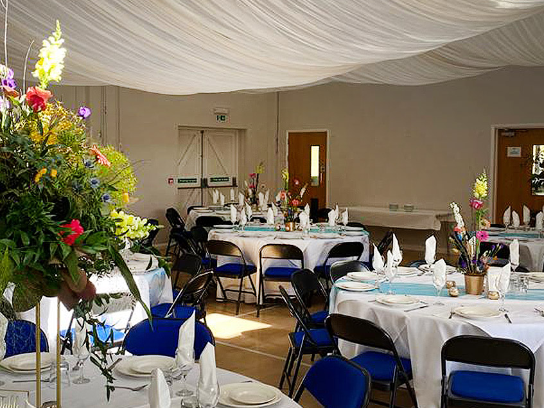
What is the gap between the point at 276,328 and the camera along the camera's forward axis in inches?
288

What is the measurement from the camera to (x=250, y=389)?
2.88 metres

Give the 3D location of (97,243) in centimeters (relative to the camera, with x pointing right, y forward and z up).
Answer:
(-54, 212, -12)

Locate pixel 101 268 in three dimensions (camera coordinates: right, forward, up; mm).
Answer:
(-566, 2260, -216)

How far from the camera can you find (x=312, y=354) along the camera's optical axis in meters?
5.64

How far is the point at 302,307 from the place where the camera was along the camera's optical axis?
5335mm

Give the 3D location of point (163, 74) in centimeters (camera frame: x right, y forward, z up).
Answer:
(-102, 641, 121)

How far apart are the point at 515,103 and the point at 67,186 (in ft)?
37.3

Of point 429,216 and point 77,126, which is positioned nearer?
point 77,126

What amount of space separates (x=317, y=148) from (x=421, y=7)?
34.3 ft

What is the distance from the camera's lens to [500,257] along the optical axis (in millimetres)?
7763

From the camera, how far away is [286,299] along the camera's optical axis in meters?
5.11

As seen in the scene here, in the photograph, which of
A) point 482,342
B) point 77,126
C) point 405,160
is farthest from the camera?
point 405,160

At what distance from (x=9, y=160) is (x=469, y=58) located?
22.2 ft

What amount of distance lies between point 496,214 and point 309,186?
4.22 m

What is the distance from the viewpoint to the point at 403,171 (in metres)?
13.6

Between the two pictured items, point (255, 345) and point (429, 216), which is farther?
point (429, 216)

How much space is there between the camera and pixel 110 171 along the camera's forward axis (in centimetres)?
230

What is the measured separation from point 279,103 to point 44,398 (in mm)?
13128

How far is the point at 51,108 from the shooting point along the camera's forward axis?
7.37 feet

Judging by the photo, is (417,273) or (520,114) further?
(520,114)

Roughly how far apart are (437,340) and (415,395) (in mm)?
394

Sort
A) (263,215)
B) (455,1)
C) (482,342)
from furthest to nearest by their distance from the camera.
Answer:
1. (263,215)
2. (455,1)
3. (482,342)
